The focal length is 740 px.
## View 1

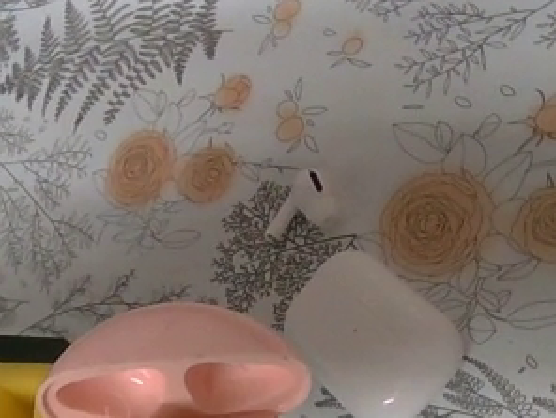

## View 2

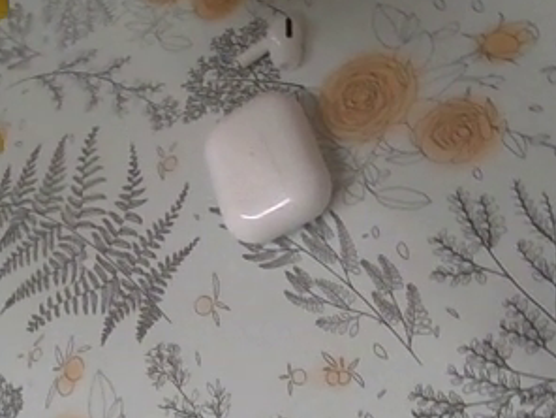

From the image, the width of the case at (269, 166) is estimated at 4.5 cm.
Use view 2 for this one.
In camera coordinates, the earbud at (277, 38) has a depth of 30.8 cm.
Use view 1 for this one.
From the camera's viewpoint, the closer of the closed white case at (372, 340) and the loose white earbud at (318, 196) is the closed white case.
